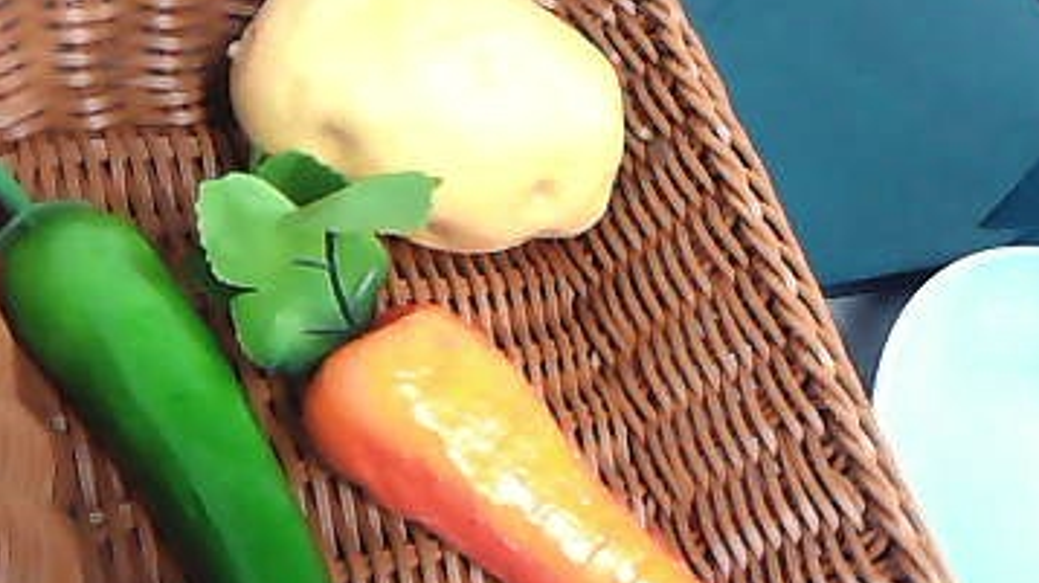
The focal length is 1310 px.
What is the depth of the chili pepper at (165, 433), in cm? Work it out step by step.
Real size ≈ 2.7 cm
Opposite edges: (116, 459), (242, 393)
Size in the image = √((242 - 116)² + (459 - 393)²) = 142 px
Distance from the camera = focal length · real size / size in the image = 1310 · 2.7 / 142 = 24.9 cm
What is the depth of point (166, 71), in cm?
31.1
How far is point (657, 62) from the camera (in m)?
0.34
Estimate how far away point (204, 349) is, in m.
0.26
